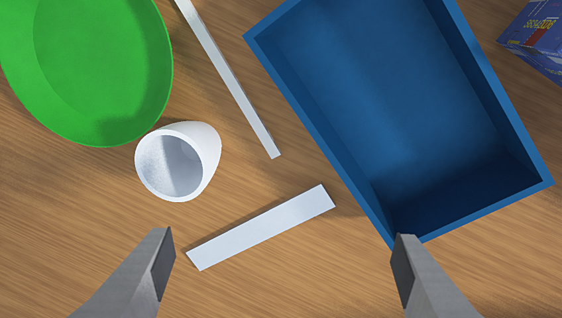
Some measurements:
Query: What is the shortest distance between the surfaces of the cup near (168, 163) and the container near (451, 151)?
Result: around 6.4 centimeters
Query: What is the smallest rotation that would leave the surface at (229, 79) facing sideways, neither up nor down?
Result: around 89°
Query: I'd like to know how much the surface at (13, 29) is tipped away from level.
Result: around 54°
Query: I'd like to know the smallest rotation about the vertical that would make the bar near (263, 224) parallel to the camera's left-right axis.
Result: around 33°
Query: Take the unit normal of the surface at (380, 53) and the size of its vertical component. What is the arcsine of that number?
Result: around 90°
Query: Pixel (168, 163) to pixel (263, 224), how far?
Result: around 8.8 centimeters
